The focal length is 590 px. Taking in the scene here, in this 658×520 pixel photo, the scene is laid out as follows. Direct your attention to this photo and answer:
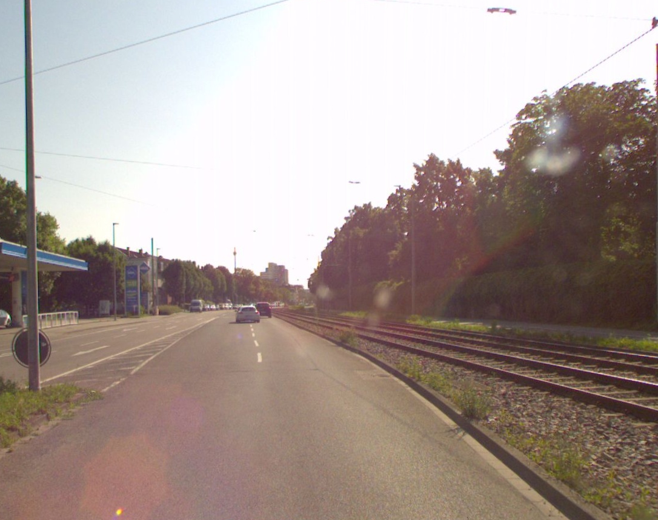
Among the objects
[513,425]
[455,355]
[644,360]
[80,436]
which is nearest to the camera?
[80,436]

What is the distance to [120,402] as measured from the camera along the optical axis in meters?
8.79

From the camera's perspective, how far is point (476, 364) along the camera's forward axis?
13.5 metres

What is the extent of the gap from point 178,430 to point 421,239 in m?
50.7

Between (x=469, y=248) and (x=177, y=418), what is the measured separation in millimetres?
48993

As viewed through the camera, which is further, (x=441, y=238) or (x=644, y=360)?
(x=441, y=238)

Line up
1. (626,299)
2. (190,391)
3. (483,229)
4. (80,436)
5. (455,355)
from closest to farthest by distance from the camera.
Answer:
(80,436) → (190,391) → (455,355) → (626,299) → (483,229)

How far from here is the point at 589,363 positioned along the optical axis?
14630 millimetres

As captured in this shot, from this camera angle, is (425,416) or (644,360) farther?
(644,360)

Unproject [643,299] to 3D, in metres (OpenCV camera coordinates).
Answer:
(12.18, 1.61, 24.77)

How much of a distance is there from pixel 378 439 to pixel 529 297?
28941 millimetres

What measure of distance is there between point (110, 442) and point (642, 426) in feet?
20.4

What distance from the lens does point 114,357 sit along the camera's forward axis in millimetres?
16716

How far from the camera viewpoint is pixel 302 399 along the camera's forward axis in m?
9.17

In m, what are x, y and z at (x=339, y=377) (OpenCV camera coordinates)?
(0.15, 2.37, 11.89)

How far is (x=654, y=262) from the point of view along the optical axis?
960 inches

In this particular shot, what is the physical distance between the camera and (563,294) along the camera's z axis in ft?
100

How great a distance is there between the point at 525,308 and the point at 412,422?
28956 mm

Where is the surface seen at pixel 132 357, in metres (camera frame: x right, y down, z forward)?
(-5.81, 2.82, 16.48)

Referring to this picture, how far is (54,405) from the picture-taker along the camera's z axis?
7.78 meters

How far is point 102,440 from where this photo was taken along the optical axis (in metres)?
6.32

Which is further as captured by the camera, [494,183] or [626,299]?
[494,183]

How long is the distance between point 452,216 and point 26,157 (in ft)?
163
